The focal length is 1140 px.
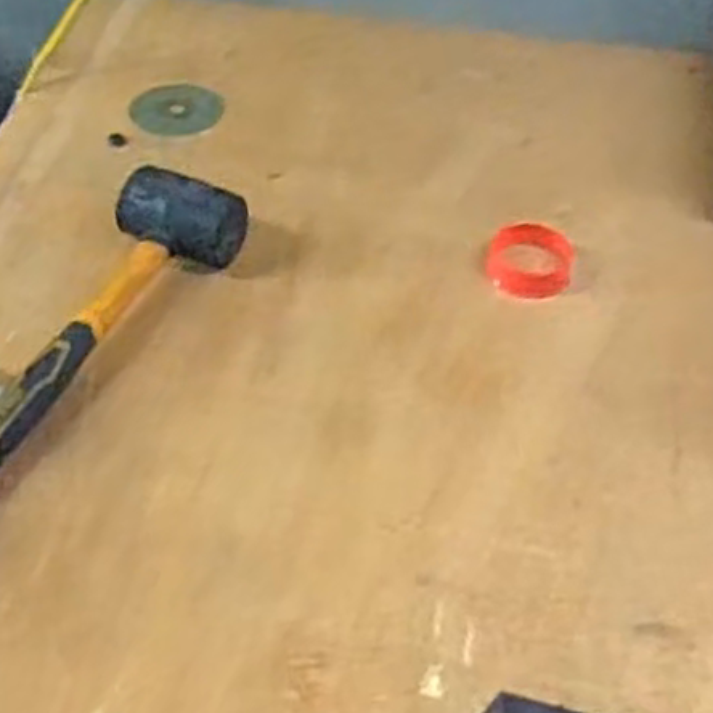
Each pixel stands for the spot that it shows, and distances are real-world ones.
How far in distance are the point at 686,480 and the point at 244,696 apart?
1.068 ft

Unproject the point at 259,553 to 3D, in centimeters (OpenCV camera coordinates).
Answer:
(-6.1, 12.3, 72.5)

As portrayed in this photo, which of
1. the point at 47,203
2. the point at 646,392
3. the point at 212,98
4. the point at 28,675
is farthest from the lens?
the point at 212,98

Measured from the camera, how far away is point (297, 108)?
42.19 inches

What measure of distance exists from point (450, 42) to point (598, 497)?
58.3 centimetres

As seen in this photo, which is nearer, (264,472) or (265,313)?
(264,472)

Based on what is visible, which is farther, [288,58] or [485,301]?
[288,58]

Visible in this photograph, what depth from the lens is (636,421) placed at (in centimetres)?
81.6

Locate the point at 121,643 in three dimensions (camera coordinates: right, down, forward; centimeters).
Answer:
(-13.8, 16.8, 67.7)

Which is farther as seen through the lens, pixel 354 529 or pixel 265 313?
pixel 265 313

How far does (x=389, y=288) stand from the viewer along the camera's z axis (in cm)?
88.7

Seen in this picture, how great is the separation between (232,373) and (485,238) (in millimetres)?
252

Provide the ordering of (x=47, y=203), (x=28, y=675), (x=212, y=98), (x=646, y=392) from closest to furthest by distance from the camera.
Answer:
(x=28, y=675)
(x=646, y=392)
(x=47, y=203)
(x=212, y=98)

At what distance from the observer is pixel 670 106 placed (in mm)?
1097

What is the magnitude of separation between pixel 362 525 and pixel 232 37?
595mm

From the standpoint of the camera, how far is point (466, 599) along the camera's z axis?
0.712 meters

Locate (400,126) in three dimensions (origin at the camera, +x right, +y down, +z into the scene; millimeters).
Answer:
(41, -215, 1052)

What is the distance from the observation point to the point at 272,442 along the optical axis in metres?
0.785

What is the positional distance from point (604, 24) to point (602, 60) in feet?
0.129

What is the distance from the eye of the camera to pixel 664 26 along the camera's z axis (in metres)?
1.132

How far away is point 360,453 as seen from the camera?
78.5 cm

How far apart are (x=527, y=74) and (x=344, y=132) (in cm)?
21.7

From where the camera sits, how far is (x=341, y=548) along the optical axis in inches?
28.72
